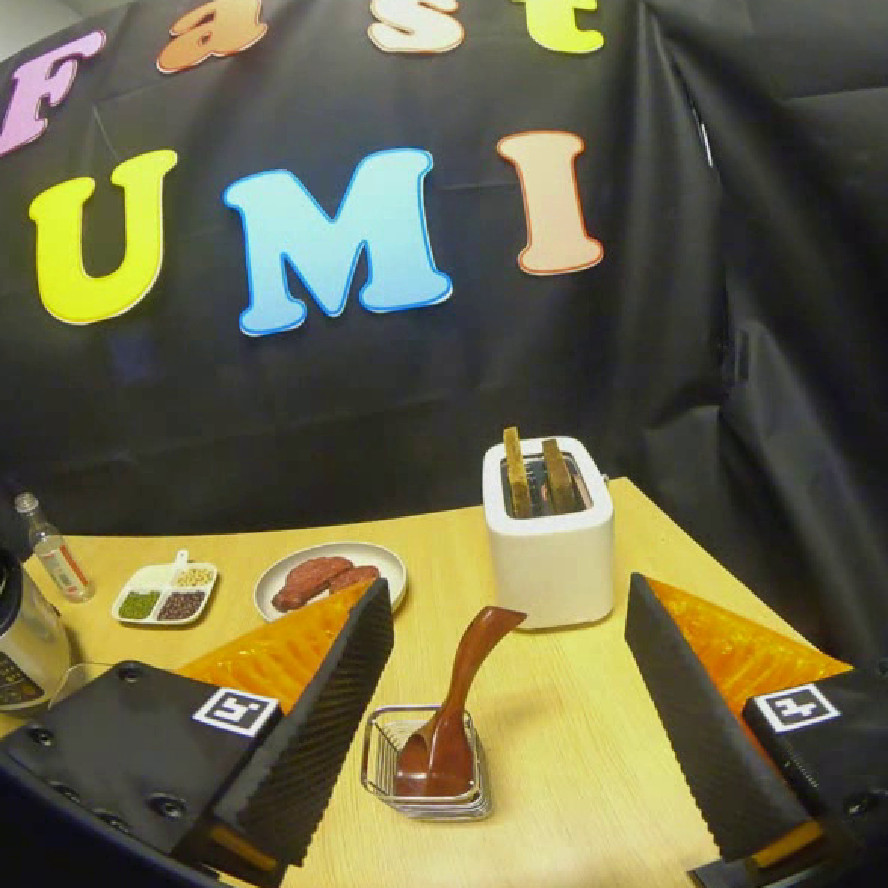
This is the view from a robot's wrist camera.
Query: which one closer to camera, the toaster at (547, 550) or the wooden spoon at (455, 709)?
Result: the wooden spoon
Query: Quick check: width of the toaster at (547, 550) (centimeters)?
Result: roughly 11.5 cm
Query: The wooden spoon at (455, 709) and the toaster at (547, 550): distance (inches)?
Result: roughly 7.8 in
